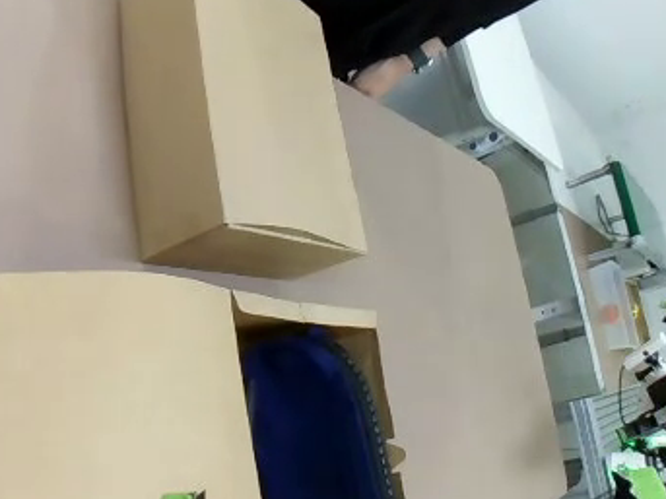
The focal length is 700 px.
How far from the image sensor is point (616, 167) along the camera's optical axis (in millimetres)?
2027

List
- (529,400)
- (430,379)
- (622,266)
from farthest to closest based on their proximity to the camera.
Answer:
1. (622,266)
2. (529,400)
3. (430,379)

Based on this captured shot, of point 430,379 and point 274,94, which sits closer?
point 274,94

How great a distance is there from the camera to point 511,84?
1.666 meters

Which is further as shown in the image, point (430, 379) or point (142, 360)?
point (430, 379)

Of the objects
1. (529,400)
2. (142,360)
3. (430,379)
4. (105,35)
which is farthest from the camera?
(529,400)

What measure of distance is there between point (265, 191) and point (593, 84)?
317.2 cm

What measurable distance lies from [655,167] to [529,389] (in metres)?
2.771

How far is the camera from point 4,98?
1.431 ft

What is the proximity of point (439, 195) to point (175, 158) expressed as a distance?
0.589 m

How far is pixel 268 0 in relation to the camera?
22.64 inches

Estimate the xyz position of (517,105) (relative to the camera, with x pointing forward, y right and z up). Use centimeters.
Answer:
(165.3, 44.3, 35.5)

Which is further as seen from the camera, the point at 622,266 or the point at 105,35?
the point at 622,266

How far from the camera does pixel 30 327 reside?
0.319 m

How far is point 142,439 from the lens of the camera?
34.7 centimetres

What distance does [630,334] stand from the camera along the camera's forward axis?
2.115 meters

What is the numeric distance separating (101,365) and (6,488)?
85 millimetres

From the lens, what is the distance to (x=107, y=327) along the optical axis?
354 millimetres

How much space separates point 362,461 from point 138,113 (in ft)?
0.998

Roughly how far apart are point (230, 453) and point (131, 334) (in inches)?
3.63

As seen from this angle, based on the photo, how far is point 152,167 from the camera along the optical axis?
1.630 ft

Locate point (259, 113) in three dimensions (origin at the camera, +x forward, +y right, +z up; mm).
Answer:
(516, -55, 101)

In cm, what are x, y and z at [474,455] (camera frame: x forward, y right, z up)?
(85.7, 18.0, -26.1)
